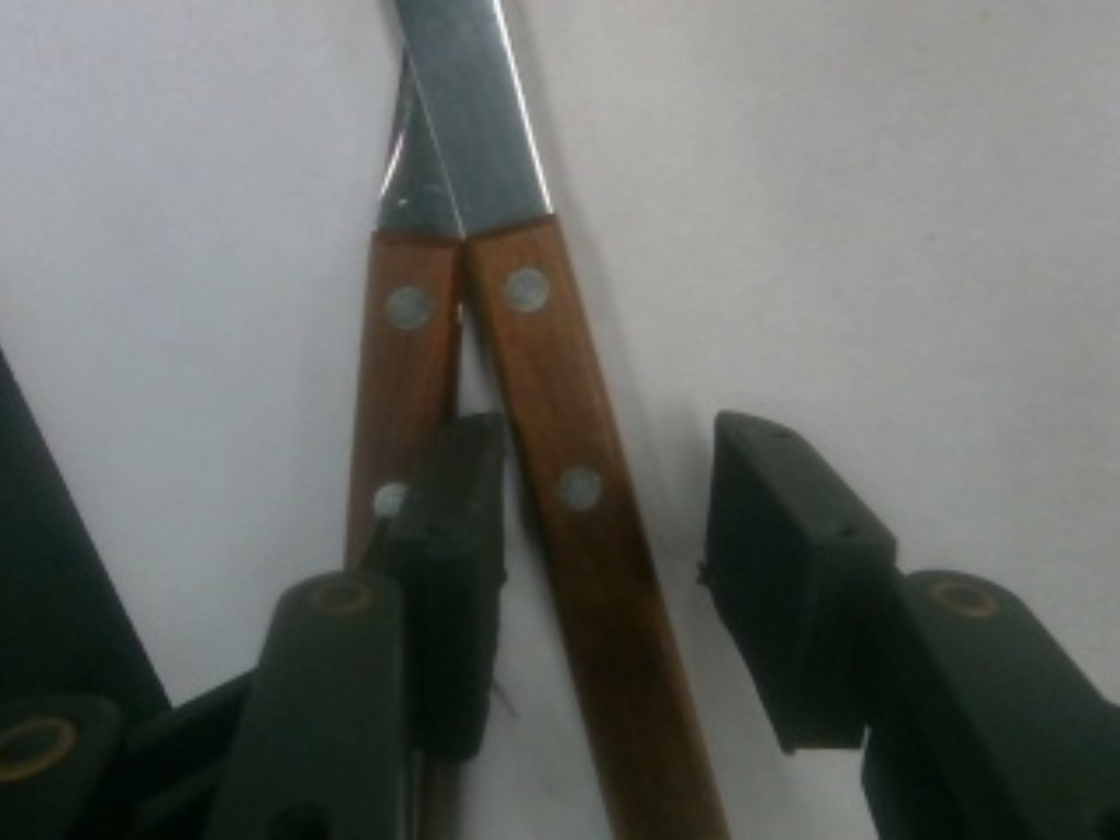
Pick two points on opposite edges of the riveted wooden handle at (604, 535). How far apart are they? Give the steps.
Actual size ≈ 1.4 cm
Opposite edges: (547, 551), (642, 525)
Apparent size = √((642 − 547)² + (551 − 525)²) = 98 px
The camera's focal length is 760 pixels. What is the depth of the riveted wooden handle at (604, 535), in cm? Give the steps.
Distance from the camera = focal length × actual size / apparent size = 760 × 1.4 / 98 = 10.9 cm
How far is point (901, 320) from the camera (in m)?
0.114
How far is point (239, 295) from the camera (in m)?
0.113
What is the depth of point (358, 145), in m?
0.112
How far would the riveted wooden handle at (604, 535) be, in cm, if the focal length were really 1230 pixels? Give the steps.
Distance from the camera = focal length × actual size / apparent size = 1230 × 1.4 / 98 = 17.6 cm
